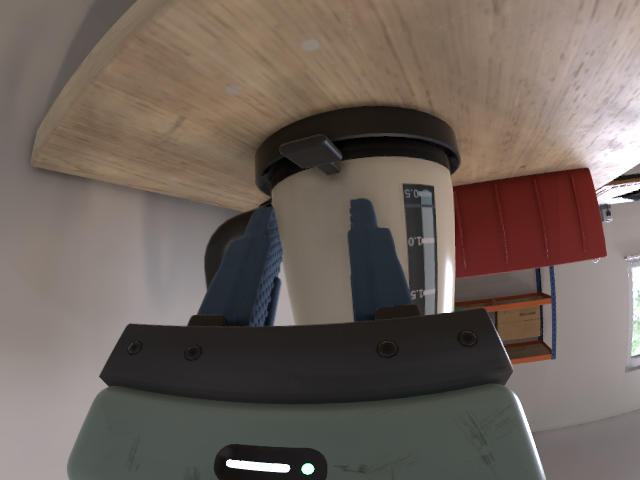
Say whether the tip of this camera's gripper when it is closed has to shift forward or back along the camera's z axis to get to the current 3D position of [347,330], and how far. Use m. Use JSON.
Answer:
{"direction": "back", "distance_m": 0.088}

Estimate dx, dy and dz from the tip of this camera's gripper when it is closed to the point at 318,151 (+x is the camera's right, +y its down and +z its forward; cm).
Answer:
(0.2, -3.9, -0.2)

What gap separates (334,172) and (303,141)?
0.151 feet

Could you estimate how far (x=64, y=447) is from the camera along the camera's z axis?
15.8 centimetres

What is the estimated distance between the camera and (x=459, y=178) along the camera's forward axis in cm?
35.3

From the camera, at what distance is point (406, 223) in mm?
185

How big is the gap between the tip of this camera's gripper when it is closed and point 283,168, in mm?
82

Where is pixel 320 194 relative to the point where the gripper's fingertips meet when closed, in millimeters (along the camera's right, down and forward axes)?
(3, -23, 41)

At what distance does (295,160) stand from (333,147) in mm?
22

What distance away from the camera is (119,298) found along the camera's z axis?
25.5cm

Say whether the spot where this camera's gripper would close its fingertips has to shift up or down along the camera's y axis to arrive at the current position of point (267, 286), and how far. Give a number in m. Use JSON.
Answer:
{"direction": "down", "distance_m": 0.026}

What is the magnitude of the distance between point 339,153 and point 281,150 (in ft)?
0.11

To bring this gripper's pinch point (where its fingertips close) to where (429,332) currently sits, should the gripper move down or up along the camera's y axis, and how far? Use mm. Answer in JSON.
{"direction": "down", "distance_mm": 26}

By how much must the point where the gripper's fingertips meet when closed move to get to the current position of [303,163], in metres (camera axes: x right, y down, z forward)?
(-0.007, -0.036, 0.013)

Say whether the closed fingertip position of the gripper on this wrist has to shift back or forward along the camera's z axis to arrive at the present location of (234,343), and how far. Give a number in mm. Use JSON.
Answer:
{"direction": "back", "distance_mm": 89}

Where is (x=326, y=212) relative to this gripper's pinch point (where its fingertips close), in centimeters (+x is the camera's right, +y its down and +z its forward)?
(0.7, -1.1, 4.0)

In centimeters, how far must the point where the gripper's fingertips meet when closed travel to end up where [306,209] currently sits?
5.0

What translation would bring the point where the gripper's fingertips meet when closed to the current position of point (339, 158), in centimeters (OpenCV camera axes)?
(1.3, -3.9, 1.2)

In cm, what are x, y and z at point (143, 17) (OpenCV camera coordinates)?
(-7.4, -9.4, 8.9)

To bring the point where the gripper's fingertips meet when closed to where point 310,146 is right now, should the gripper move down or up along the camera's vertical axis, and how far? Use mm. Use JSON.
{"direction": "up", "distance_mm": 40}
